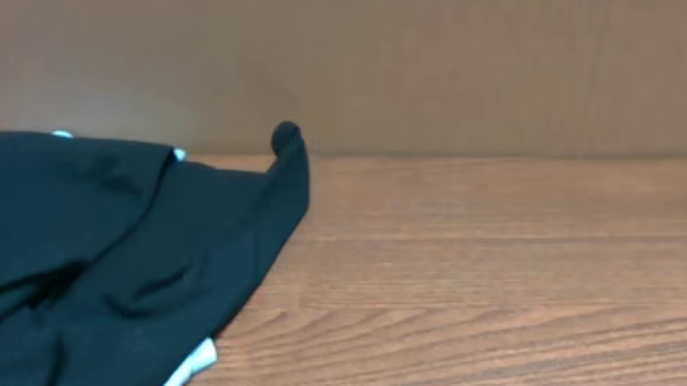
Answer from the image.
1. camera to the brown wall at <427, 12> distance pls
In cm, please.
55.4 centimeters.
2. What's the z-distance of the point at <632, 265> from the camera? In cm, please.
43.6 centimeters.
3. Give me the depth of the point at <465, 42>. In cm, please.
56.6 centimeters.
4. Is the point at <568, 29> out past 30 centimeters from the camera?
Yes.
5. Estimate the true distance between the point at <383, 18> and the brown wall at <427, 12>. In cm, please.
3.9 centimeters.
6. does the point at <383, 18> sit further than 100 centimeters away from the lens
No.
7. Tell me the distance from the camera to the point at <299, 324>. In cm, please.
39.1 centimeters.
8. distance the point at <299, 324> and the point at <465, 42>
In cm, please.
31.3 centimeters.
